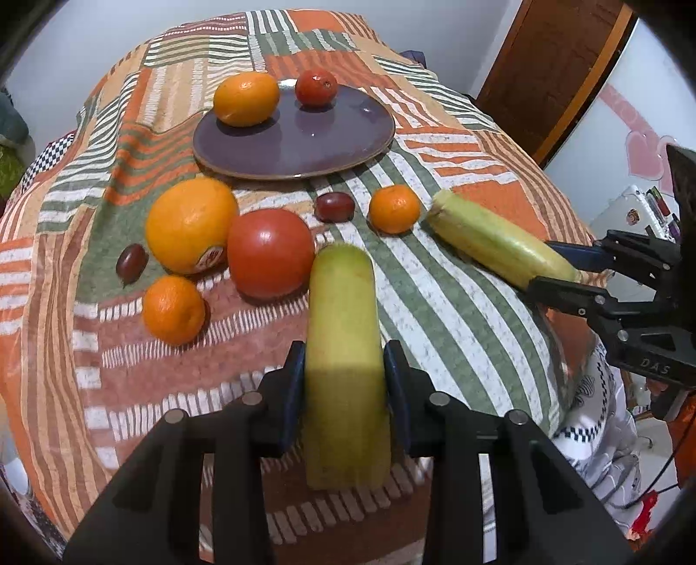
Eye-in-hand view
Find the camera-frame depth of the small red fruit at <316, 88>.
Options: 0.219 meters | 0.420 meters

0.219 meters

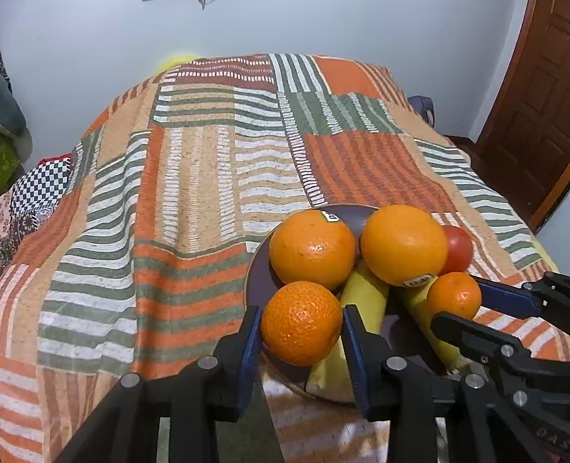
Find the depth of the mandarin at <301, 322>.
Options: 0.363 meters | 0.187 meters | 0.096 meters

0.096 meters

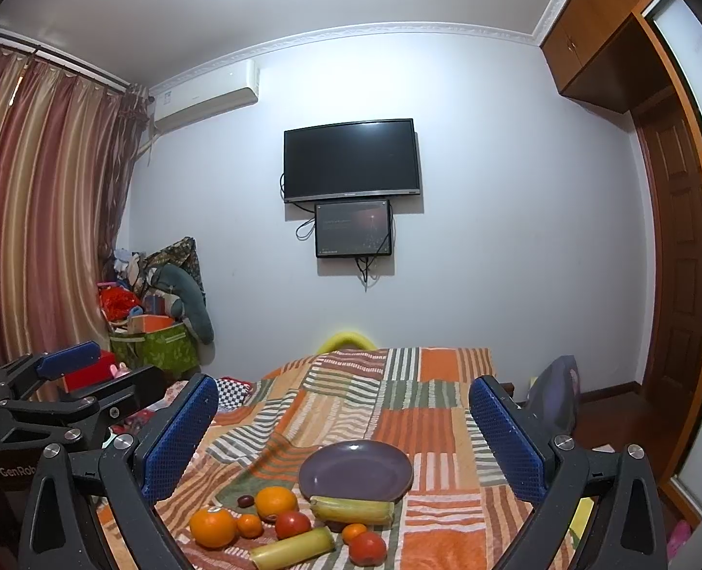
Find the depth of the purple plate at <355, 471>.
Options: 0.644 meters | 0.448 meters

0.448 meters

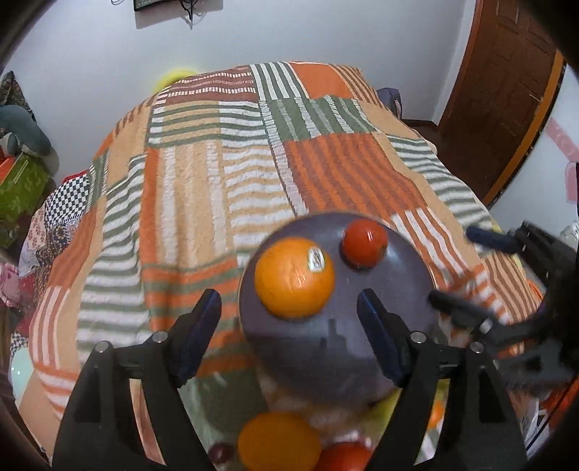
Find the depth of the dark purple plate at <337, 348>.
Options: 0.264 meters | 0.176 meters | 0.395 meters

0.176 meters

